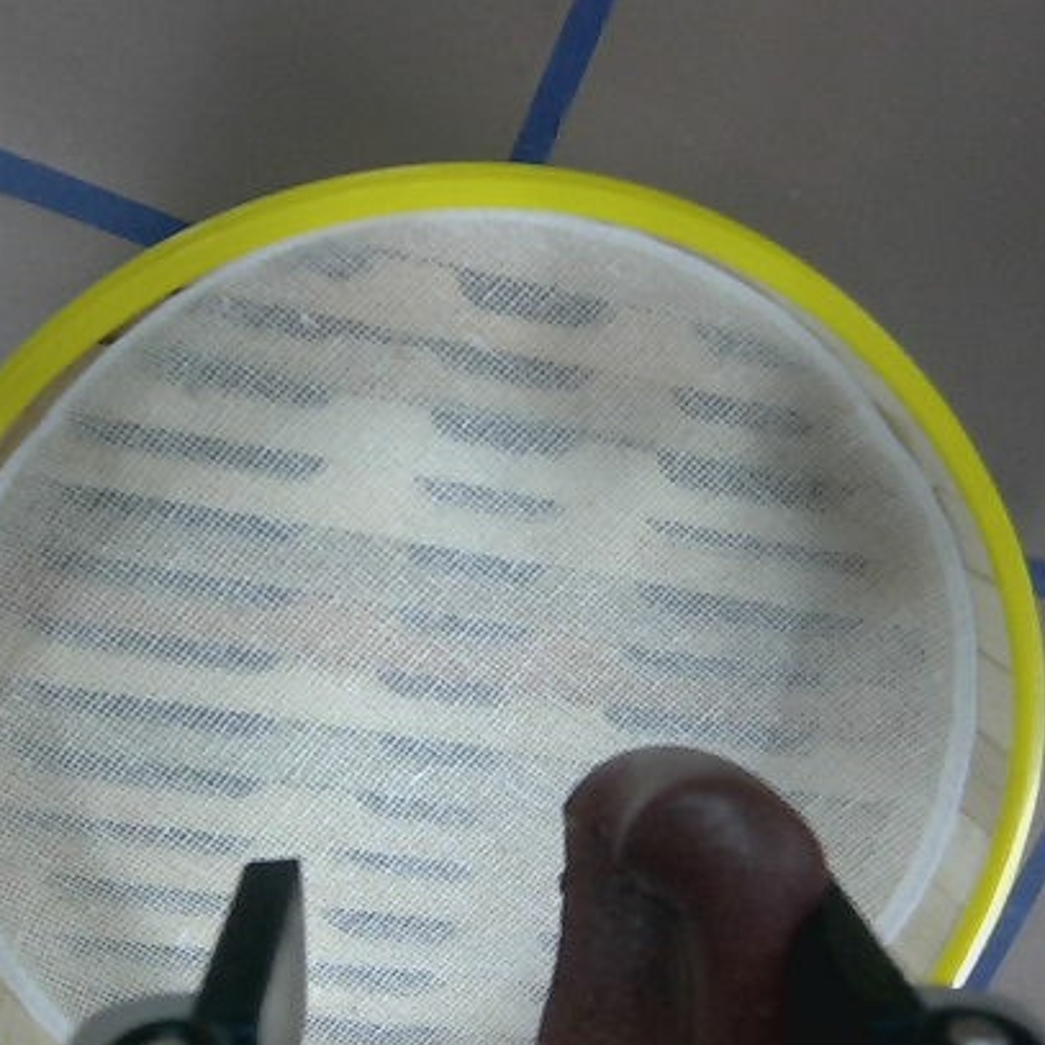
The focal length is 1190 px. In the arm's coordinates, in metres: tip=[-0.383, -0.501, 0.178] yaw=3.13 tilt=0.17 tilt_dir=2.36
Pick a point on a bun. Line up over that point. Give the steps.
Bun: at (679, 899)
Spot straight below the gripper: (443, 669)
Gap right in the picture ~ 0.017 m
Gap up in the picture ~ 0.007 m (measured in the arm's xy plane; from this camera angle, the point appears below the landing spot)
Picture right, in the arm's axes = (cos(yaw), sin(yaw)) = (cos(3.13), sin(3.13)) = (-1.000, 0.012)
Picture up, in the arm's axes = (-sin(yaw), cos(yaw)) = (-0.012, -1.000)
Move = gap right * picture right + gap up * picture up = 0.017 * (-1.000, 0.012) + 0.007 * (-0.012, -1.000) = (-0.017, -0.007) m
Goal = tip + move = (-0.383, -0.501) + (-0.017, -0.007) = (-0.400, -0.508) m
Length of the move = sqrt((-0.017)**2 + (-0.007)**2) = 0.018 m
Lined up before moving (within 0.02 m)? 0.018 < 0.02, so yes
